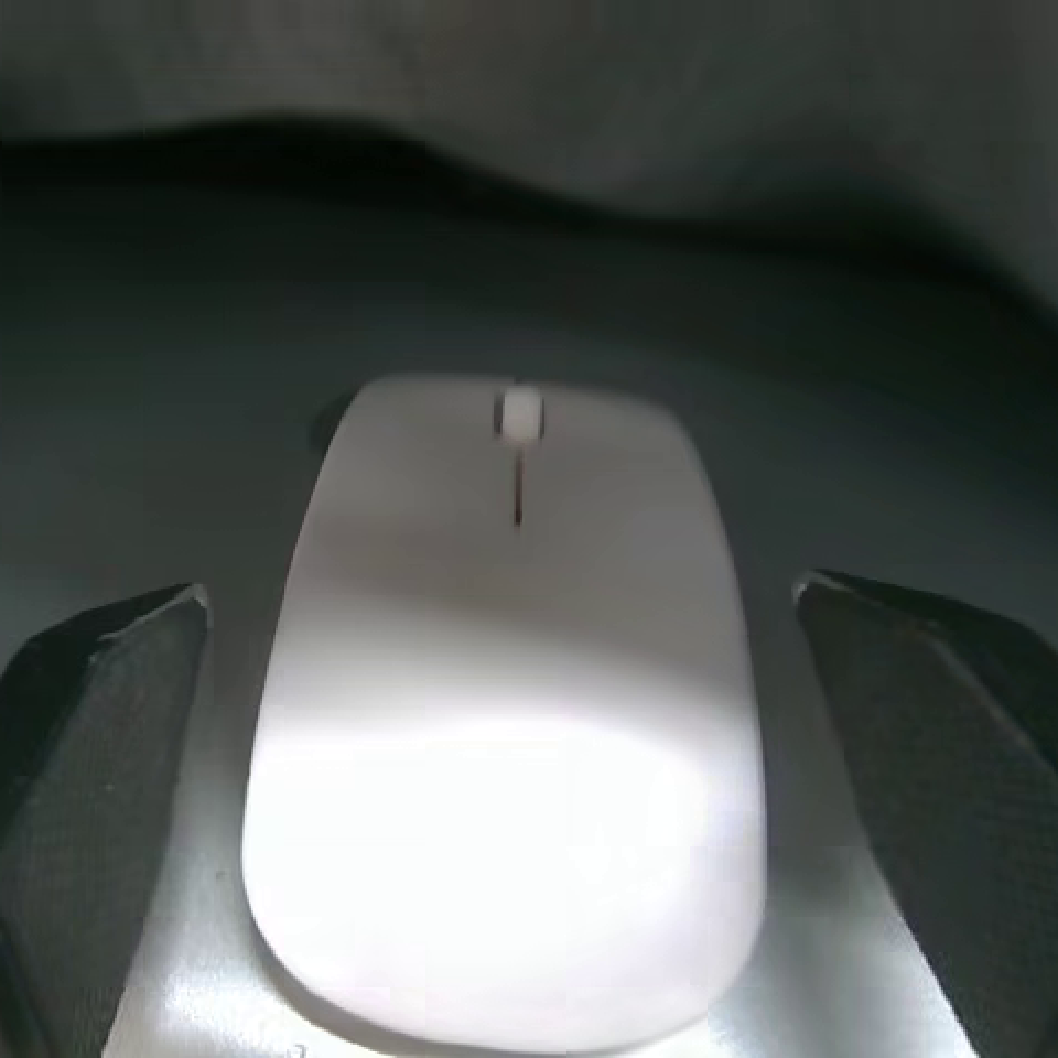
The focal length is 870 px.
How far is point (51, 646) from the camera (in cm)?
7.6
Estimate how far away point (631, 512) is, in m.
0.117
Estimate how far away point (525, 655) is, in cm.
9.7
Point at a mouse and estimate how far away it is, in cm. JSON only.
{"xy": [505, 849], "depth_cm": 8.3}
